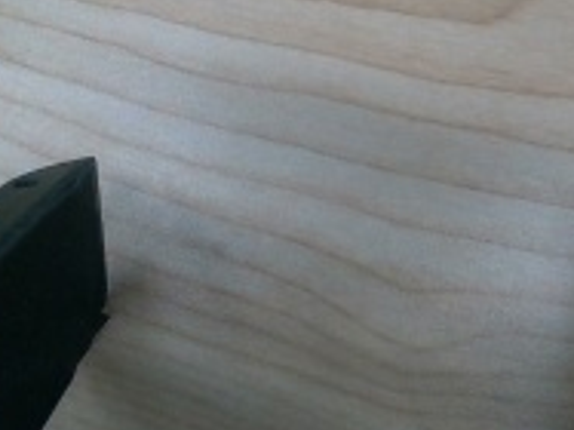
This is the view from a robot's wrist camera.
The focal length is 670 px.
### Compute the depth of pixel x=173, y=268 in camera coordinates. (in centimeters) A rough figure will do.
Along the camera's viewing axis, pixel x=173, y=268 is 11 centimetres out.

### If you stretched a string from pixel x=535, y=133 straight to pixel x=425, y=290, how long would it be in centimeters? A rough figure will do.
Straight-line distance, pixel x=535, y=133 to pixel x=425, y=290: 3 centimetres.

### What distance separates pixel x=425, y=290 from the camera in centimeters? A rough figure will do.
The estimated depth of pixel x=425, y=290 from the camera is 10 centimetres.

### Camera distance of pixel x=535, y=133 in centimeters? A rough figure will do.
The estimated depth of pixel x=535, y=133 from the camera is 11 centimetres.

### Depth of pixel x=379, y=84 from the viewer in centimeters? A rough figure will do.
Judging by eye, pixel x=379, y=84 is 12 centimetres from the camera.

